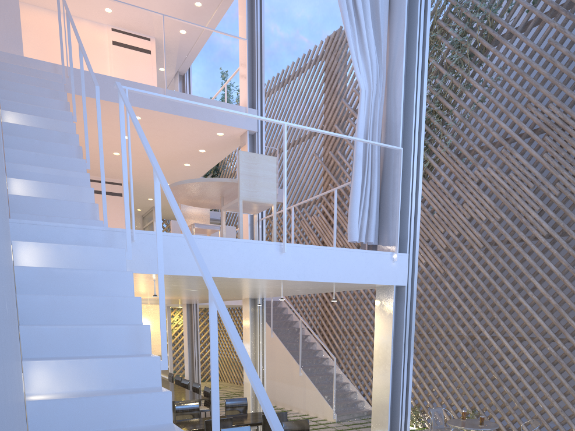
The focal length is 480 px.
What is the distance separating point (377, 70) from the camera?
2.85m

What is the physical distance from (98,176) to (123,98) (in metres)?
4.08

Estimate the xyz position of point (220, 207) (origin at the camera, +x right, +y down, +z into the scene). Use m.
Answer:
(-0.41, -0.04, 3.14)

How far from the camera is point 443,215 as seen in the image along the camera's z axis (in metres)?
4.61

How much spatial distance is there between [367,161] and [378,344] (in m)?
0.94

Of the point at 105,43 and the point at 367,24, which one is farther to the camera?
the point at 105,43

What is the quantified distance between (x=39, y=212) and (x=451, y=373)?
3.49 m

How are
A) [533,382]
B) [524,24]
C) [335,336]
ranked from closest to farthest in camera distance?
[533,382]
[524,24]
[335,336]

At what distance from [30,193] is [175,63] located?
3.97 m

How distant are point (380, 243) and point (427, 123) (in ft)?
8.61

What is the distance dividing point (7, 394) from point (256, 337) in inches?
156

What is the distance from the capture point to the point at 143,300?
4.68m

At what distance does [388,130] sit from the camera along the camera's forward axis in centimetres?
281

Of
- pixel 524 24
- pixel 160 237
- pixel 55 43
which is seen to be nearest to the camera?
pixel 160 237

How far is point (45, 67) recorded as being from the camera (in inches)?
149

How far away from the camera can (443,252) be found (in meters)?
4.53

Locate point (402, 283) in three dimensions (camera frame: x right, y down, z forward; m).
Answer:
(0.61, 0.34, 2.60)

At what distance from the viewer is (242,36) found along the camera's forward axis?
4.64 m

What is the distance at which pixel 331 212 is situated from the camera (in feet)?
19.9

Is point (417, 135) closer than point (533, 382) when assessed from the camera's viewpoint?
Yes

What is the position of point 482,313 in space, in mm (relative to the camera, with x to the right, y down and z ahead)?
(1652, 783, 4073)

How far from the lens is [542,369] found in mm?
3551
